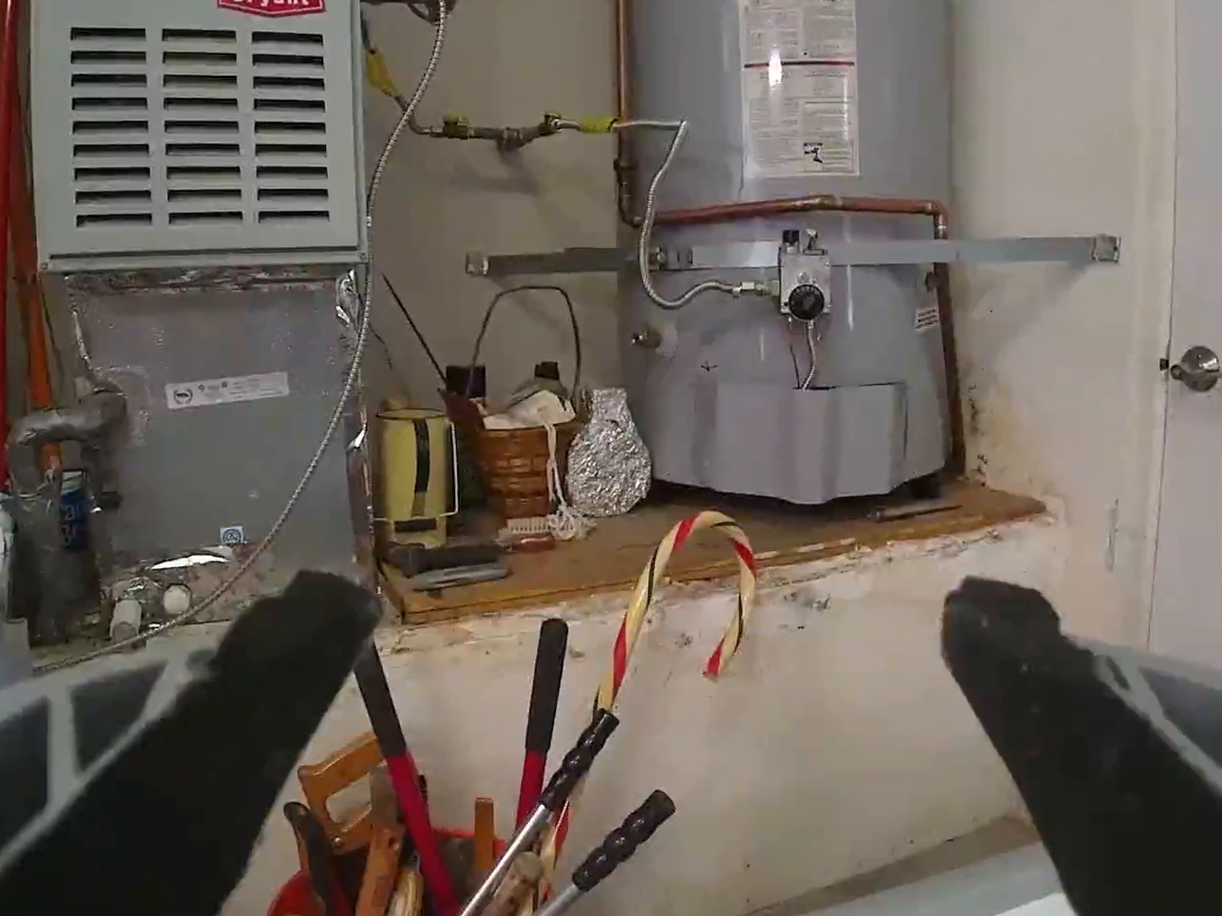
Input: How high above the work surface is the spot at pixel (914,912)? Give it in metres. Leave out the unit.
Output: 0.000
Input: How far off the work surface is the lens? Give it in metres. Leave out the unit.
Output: 0.280
